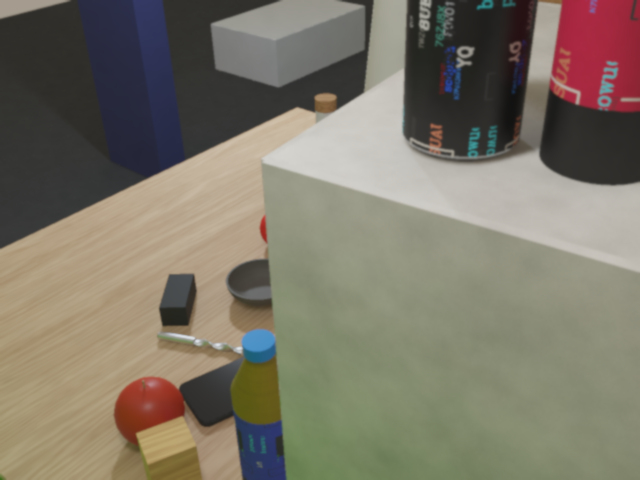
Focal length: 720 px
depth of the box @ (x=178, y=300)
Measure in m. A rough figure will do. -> 0.95
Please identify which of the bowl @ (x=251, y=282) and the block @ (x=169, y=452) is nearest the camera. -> block
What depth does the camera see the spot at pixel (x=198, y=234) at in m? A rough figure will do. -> 1.14
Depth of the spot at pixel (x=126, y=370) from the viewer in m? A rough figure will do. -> 0.89
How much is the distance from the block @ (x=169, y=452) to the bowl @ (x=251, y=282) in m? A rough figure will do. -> 0.36
